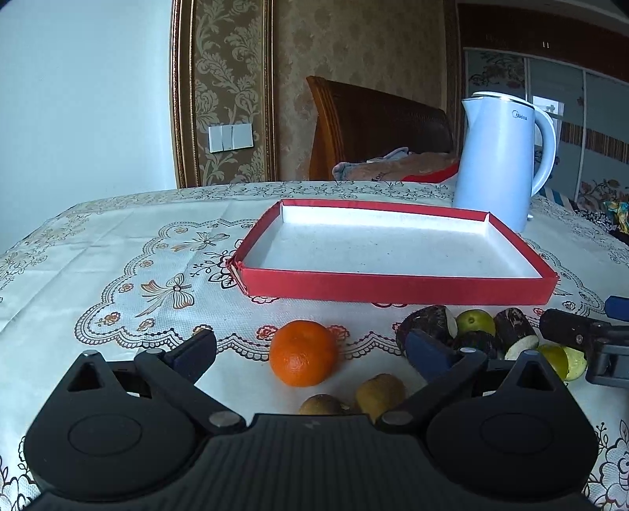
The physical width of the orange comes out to 42 millimeters.
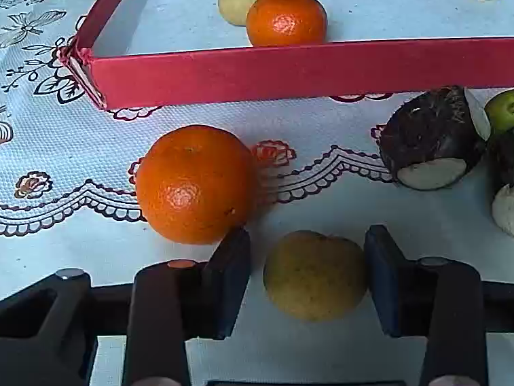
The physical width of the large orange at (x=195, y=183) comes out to 41 millimeters.
